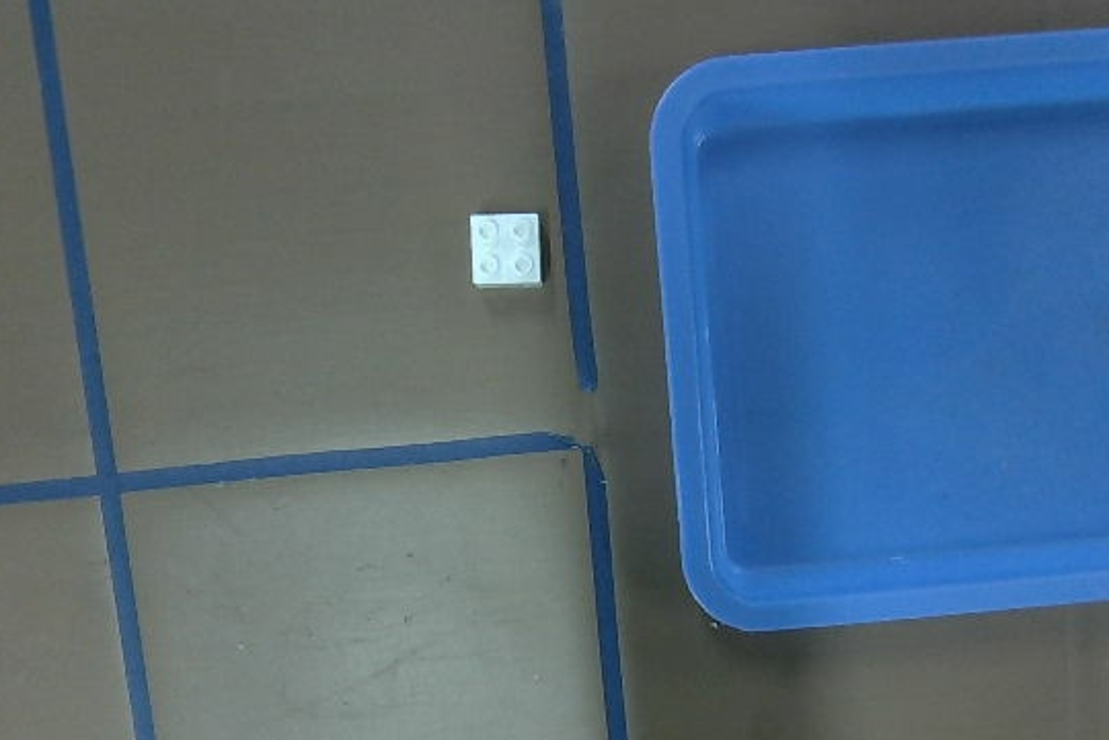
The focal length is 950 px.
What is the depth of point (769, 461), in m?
0.48
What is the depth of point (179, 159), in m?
0.46
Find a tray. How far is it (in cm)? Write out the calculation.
Pixel: (955, 260)
Opposite edges: (948, 42), (992, 610)
Apparent span = √((992 − 948)² + (610 − 42)²) = 570 px
True span ≈ 26.3 cm
Distance = focal length × true span ÷ apparent span = 950 × 26.3 ÷ 570 = 43.8 cm
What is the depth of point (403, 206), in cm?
46.3
